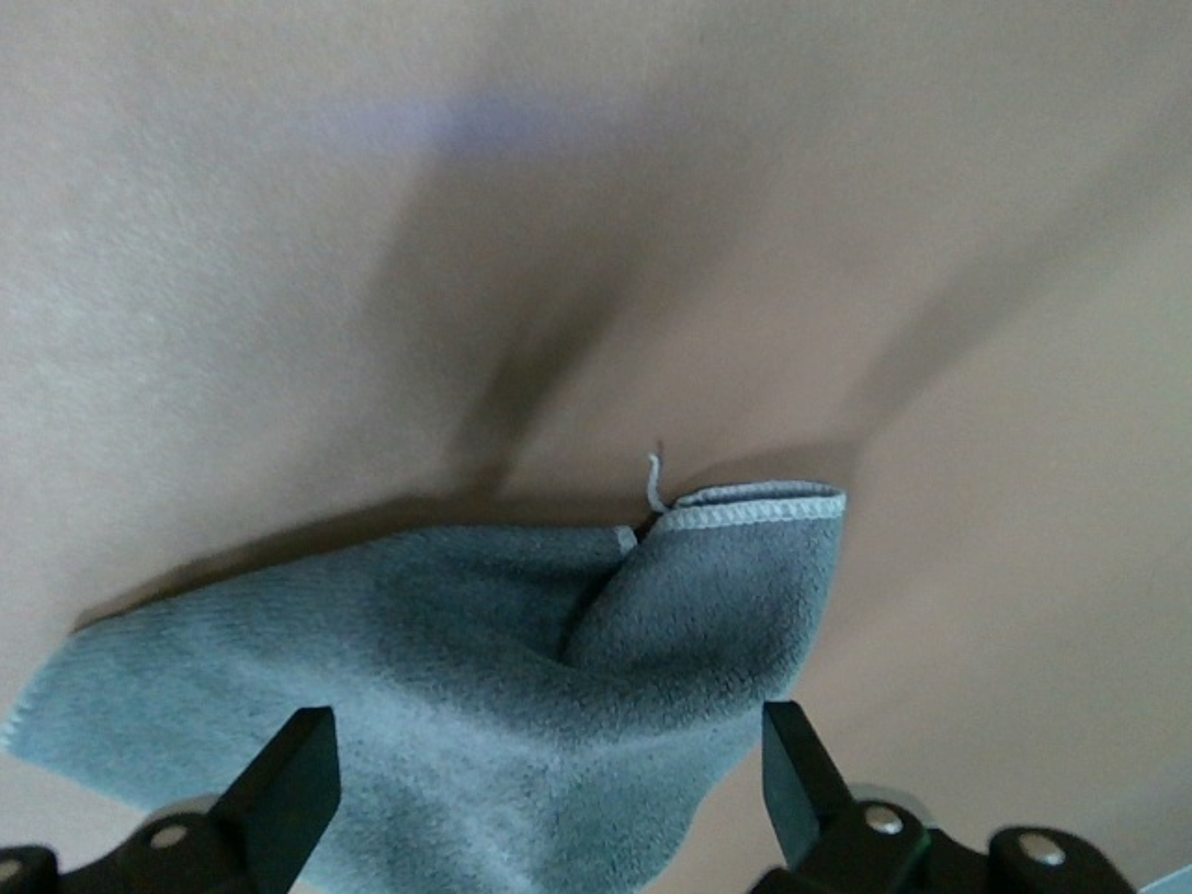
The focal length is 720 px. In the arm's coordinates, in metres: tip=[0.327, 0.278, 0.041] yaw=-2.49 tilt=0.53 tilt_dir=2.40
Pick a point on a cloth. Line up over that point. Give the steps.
Cloth: at (542, 747)
Going straight down, the gripper lands at: (550, 687)
Error right in the picture: about -0.003 m
Error up in the picture: about -0.012 m
Picture right, in the arm's axes = (cos(yaw), sin(yaw)) = (cos(-2.49), sin(-2.49)) = (-0.795, -0.606)
Picture up, in the arm's axes = (-sin(yaw), cos(yaw)) = (0.606, -0.795)
Move = error right * picture right + error up * picture up = -0.003 * (-0.795, -0.606) + (-0.012) * (0.606, -0.795) = (-0.005, 0.011) m
Goal = tip + move = (0.327, 0.278) + (-0.005, 0.011) = (0.322, 0.289) m
Length of the move = sqrt((-0.005)^2 + 0.011^2) = 0.012 m
Already lined up (within 0.02 m)? 0.012 < 0.02, so yes
